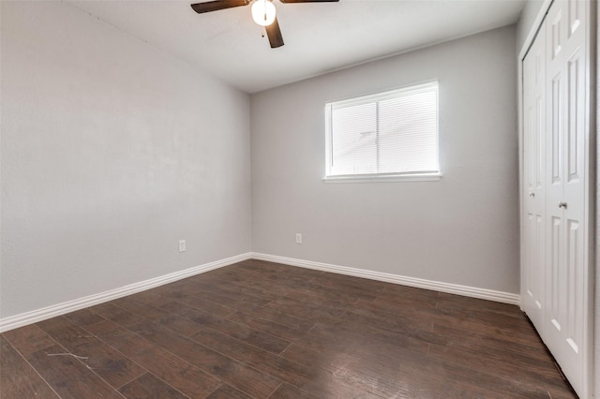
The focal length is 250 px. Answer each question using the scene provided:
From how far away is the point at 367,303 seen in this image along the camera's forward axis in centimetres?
216

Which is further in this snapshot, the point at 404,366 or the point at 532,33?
the point at 532,33

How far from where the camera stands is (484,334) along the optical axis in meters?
1.65

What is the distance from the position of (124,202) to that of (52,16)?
5.04ft

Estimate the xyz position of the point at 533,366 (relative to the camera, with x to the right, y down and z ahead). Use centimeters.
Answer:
(126, 90, 135)

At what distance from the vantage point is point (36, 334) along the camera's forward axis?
1.68 m

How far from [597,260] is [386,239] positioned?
1.73 metres

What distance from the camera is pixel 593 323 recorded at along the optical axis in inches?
41.5

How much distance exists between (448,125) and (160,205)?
3.02 m

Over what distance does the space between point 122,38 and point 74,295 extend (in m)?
2.31

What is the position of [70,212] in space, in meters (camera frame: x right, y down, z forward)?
(-1.86, 0.10, 2.03)

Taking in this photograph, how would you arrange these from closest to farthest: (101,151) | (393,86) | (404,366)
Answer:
1. (404,366)
2. (101,151)
3. (393,86)

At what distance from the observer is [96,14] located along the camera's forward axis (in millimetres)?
2131

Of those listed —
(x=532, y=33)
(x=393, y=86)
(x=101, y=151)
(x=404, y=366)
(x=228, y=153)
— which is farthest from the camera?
(x=228, y=153)

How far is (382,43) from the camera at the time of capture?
2.47 metres

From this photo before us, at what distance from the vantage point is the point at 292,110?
338 cm

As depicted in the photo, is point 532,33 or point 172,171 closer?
point 532,33

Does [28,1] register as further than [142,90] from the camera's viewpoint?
No

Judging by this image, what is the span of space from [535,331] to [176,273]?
3.17 metres

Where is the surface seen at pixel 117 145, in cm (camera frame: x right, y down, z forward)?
(-170, -50, 233)

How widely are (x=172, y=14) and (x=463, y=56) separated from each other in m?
2.61

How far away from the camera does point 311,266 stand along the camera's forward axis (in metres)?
3.22

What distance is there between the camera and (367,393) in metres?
1.17
